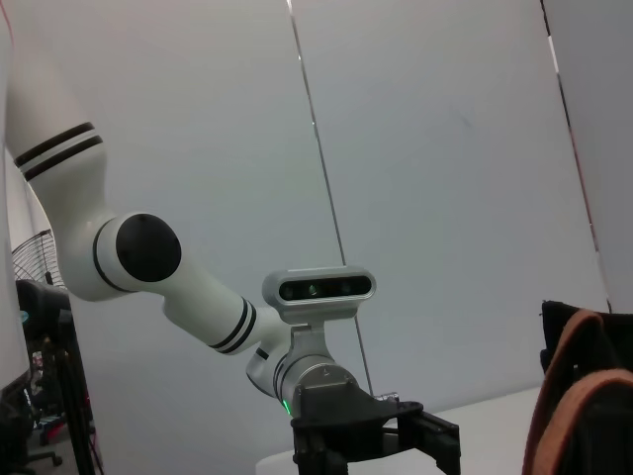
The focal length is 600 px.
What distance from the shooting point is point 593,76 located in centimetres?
86.0

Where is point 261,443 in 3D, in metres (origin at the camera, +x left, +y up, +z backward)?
(0.088, -0.293, -0.862)

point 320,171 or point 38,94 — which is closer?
point 38,94

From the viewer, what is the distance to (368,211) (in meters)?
0.893

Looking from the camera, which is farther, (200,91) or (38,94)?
(200,91)

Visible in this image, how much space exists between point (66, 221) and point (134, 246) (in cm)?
7.3

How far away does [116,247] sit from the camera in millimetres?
487

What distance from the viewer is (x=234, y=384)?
859mm

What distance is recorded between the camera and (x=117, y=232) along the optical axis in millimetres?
491

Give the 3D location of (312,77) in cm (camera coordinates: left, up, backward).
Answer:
(1.6, 23.8, -88.6)

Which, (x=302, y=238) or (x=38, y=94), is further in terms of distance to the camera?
(x=302, y=238)

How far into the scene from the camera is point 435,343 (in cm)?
90.5

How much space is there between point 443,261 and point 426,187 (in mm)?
115

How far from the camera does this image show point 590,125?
88.5 centimetres

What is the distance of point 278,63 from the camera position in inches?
34.65

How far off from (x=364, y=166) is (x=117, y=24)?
15.88 inches

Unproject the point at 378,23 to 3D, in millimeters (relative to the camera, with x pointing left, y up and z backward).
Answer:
(-82, 322, -898)

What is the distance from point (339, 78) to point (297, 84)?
64mm

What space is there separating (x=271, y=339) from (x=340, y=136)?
0.389 meters

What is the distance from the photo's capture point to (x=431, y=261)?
2.963ft

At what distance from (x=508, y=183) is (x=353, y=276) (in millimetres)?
465
